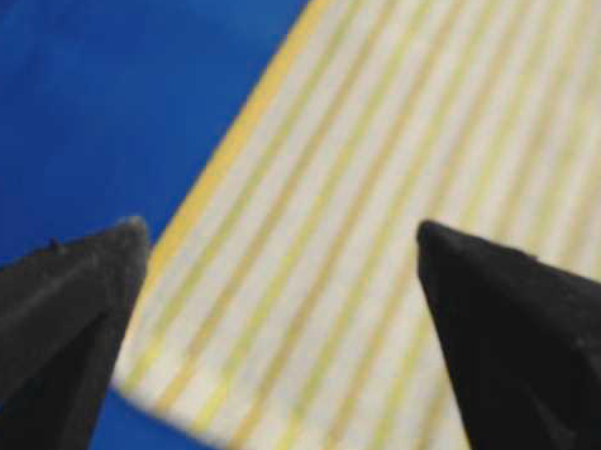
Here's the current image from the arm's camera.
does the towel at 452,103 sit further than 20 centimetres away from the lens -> Yes
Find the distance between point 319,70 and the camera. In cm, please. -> I'd say 34.1 centimetres.
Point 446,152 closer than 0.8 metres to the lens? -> Yes
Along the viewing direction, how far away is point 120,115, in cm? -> Point 120,115 sits about 31.7 centimetres away.
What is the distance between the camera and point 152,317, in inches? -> Approximately 11.2 inches.
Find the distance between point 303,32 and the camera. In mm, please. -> 350 millimetres.
